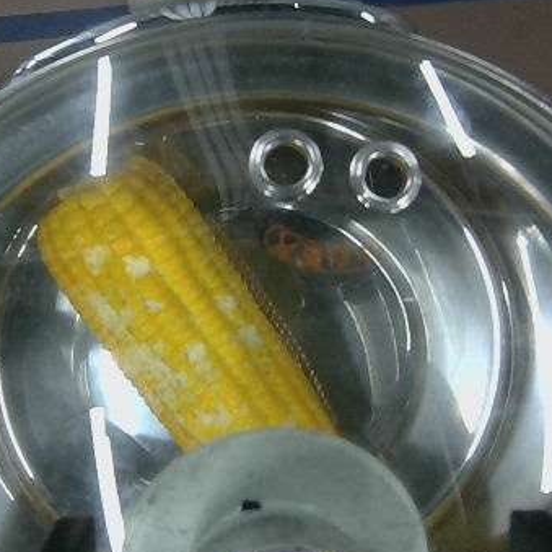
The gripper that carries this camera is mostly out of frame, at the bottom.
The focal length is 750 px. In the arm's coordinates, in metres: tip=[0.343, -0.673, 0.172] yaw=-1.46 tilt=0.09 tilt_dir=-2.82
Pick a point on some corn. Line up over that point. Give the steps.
Corn: at (129, 248)
Going straight down, the gripper lands at: (300, 541)
Error right in the picture ≈ -0.043 m
Error up in the picture ≈ 0.052 m
Picture right, in the arm's axes = (cos(yaw), sin(yaw)) = (cos(-1.46), sin(-1.46)) = (0.111, -0.994)
Picture up, in the arm's axes = (-sin(yaw), cos(yaw)) = (0.994, 0.111)
Move = error right * picture right + error up * picture up = -0.043 * (0.111, -0.994) + 0.052 * (0.994, 0.111) = (0.047, 0.049) m
Goal = tip + move = (0.343, -0.673) + (0.047, 0.049) = (0.390, -0.624) m
Length of the move = sqrt(0.047^2 + 0.049^2) = 0.068 m
Already lined up (within 0.02 m)? 0.068 >= 0.02, so no
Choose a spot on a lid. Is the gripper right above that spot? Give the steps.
Lid: at (274, 210)
Going straight down, the gripper lands at: (300, 541)
Error right in the picture ≈ 0.002 m
Error up in the picture ≈ 0.057 m
Picture right, in the arm's axes = (cos(yaw), sin(yaw)) = (cos(-1.46), sin(-1.46)) = (0.111, -0.994)
Picture up, in the arm's axes = (-sin(yaw), cos(yaw)) = (0.994, 0.111)
Move = error right * picture right + error up * picture up = 0.002 * (0.111, -0.994) + 0.057 * (0.994, 0.111) = (0.057, 0.004) m
Goal = tip + move = (0.343, -0.673) + (0.057, 0.004) = (0.400, -0.669) m
Length of the move = sqrt(0.057^2 + 0.004^2) = 0.057 m
Lined up (within 0.02 m)? 0.057 >= 0.02, so no
